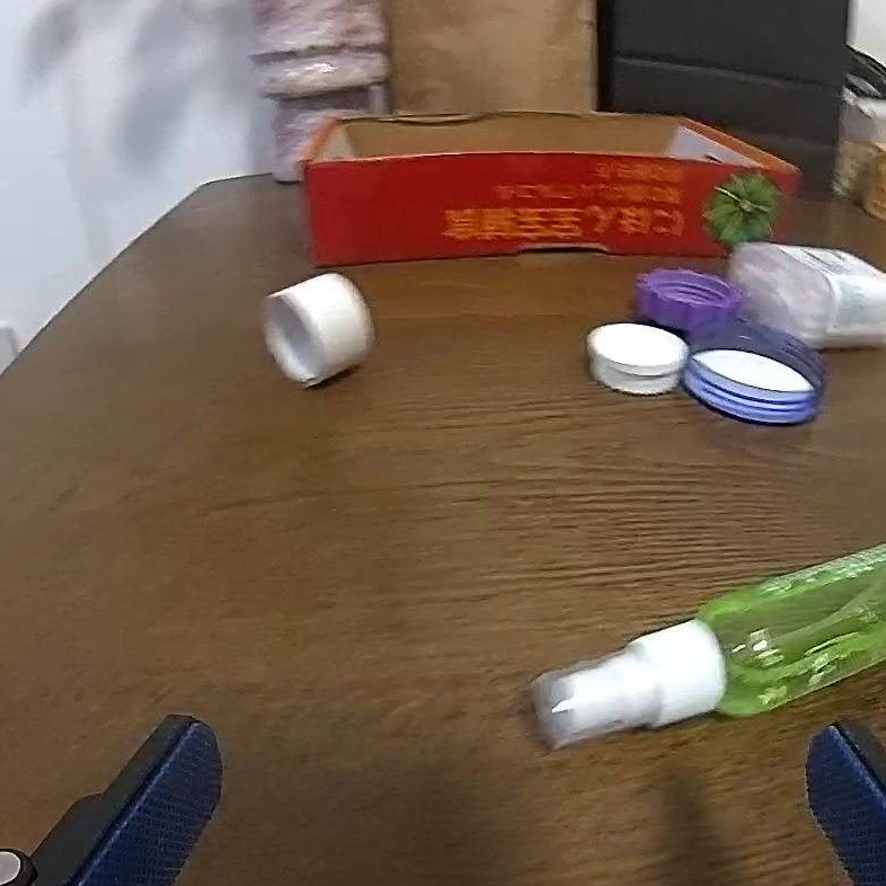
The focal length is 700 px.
With the gripper at the image centre, which of its sides is less likely to bump the white cap near column 670, row 675, right or left?
left

Pulling the green bottle near column 776, row 639 toward the side edge of the photo it's closest to: left or right?
right

